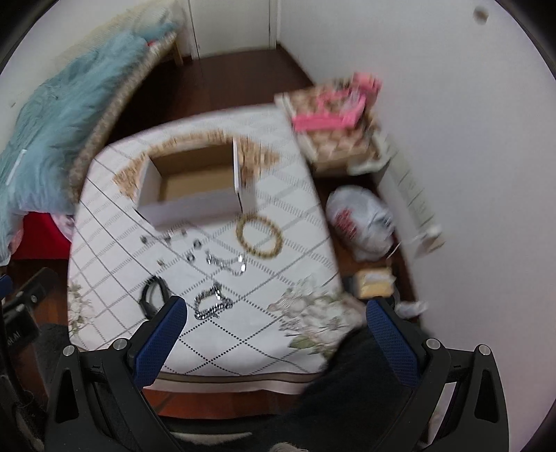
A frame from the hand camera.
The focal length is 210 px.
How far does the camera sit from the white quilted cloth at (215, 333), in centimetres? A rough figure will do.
That's 29 centimetres.
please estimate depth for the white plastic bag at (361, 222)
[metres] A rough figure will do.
I'd say 0.66 metres.
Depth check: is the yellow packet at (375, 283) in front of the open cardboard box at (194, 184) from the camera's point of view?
Nope
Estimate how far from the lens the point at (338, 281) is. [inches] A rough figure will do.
Approximately 13 inches.
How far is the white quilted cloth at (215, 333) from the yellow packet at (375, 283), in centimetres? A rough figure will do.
Around 57 centimetres, point to point.
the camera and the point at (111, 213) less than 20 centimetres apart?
Nope
